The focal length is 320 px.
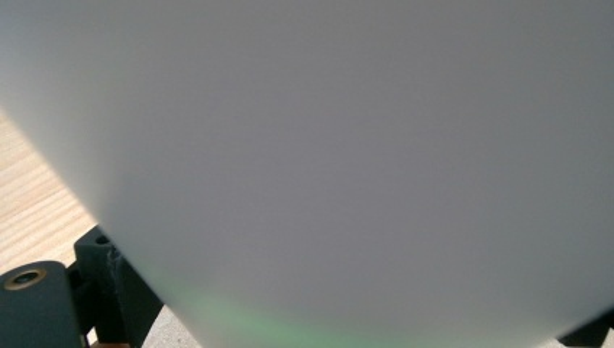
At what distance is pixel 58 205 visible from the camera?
0.15 m

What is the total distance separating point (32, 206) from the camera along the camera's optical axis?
153 mm

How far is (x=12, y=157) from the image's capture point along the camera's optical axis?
17.7 cm

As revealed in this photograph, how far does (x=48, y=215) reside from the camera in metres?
0.15

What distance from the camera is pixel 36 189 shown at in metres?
0.16

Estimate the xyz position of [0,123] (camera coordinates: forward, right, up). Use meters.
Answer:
(0.198, -0.194, 0.032)

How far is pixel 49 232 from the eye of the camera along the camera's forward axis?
0.469 ft

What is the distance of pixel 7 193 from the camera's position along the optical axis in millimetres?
159

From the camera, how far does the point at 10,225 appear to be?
0.15m

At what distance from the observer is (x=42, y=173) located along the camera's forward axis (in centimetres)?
16.8
